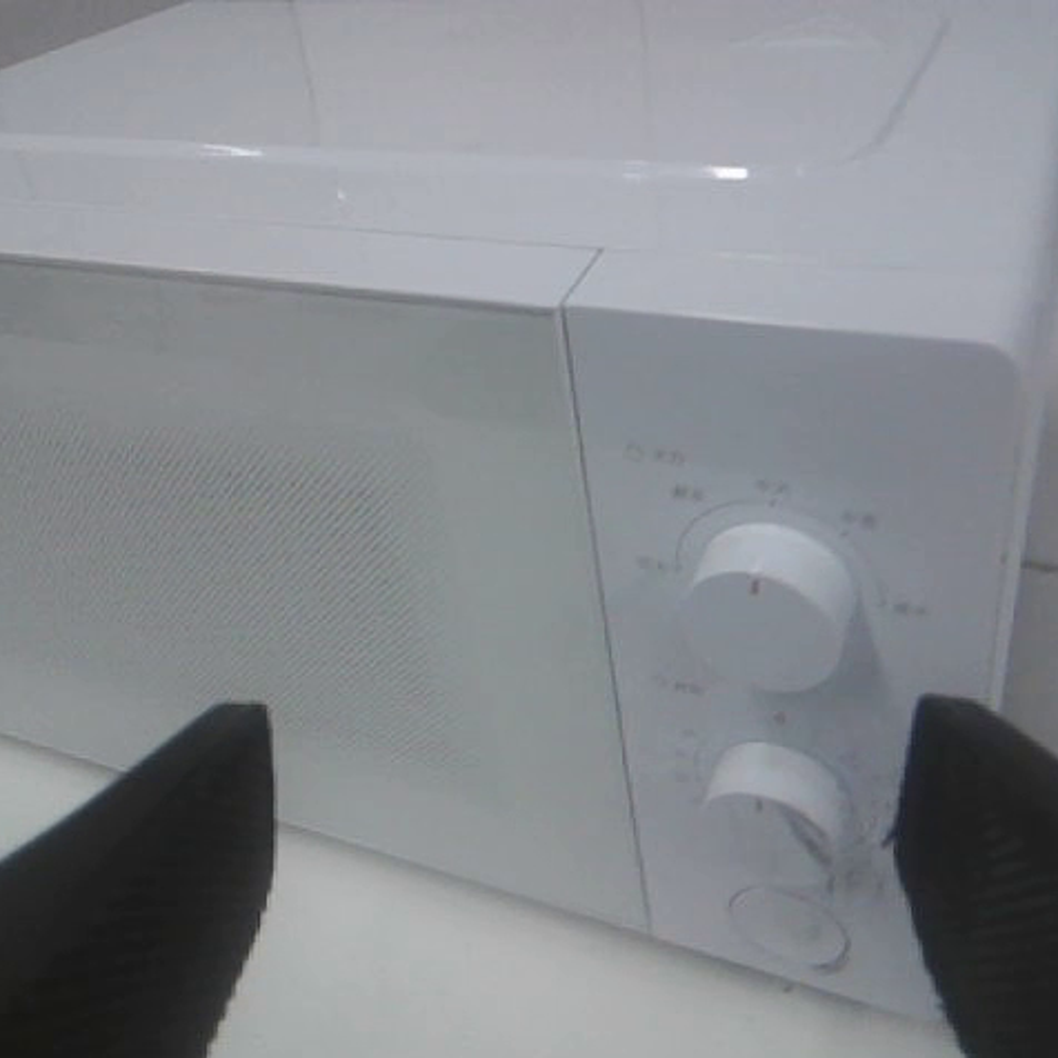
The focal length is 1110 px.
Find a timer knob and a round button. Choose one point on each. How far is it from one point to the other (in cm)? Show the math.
Timer knob: at (772, 601), depth ≈ 24.2 cm
Round button: at (787, 923), depth ≈ 33.7 cm
Offset in the image plane ≈ 10.8 cm
Depth offset = 33.7 − 24.2 = 9.5 cm
Distance = √(offset in the image plane² + depth offset²) = √(10.8² + 9.5²) = 14.4 cm
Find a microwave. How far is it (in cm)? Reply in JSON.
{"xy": [514, 390], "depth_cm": 25.8}
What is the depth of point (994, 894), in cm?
10.0
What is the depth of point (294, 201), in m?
0.307
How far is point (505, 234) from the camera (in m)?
0.272
